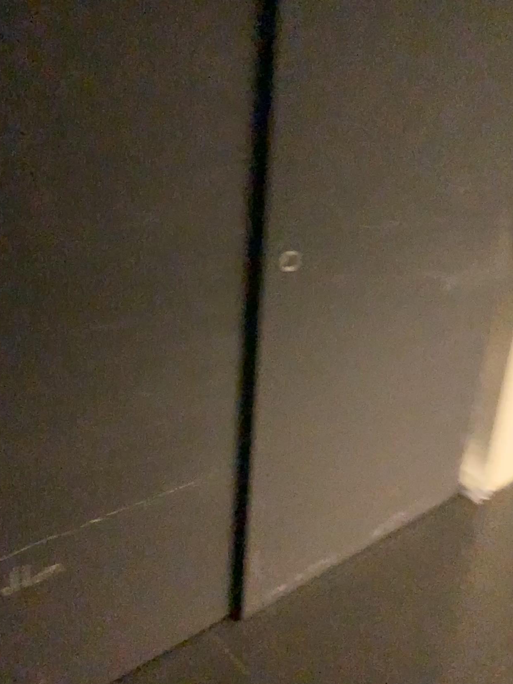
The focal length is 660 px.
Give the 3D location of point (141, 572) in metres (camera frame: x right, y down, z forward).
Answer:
(-0.28, 0.57, 1.65)

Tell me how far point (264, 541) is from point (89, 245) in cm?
106

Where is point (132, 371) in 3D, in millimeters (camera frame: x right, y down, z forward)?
(-268, 64, 1429)

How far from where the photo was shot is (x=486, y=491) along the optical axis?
2.54 meters

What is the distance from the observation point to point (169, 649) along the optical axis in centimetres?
179

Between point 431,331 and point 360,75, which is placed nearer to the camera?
point 360,75

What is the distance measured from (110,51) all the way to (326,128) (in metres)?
0.55

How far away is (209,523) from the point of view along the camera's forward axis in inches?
69.5

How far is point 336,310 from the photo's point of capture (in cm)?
175

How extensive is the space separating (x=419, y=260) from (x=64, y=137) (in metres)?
1.15

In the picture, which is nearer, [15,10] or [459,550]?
[15,10]

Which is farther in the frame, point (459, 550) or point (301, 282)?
point (459, 550)

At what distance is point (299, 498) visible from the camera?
193cm

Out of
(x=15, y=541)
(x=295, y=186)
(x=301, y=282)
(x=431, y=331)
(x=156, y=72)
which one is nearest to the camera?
(x=156, y=72)

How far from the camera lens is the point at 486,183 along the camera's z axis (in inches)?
80.6

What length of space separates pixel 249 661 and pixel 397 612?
0.47 meters

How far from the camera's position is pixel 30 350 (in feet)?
4.08

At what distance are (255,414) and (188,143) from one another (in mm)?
700

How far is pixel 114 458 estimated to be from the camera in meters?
1.47

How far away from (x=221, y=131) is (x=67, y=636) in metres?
1.20

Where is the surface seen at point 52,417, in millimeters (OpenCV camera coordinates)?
(-409, 152, 1330)

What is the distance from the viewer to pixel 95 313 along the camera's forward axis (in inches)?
51.6

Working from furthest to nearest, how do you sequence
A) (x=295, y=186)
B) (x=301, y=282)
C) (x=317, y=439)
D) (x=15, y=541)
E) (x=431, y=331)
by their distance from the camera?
(x=431, y=331) > (x=317, y=439) > (x=301, y=282) > (x=295, y=186) > (x=15, y=541)
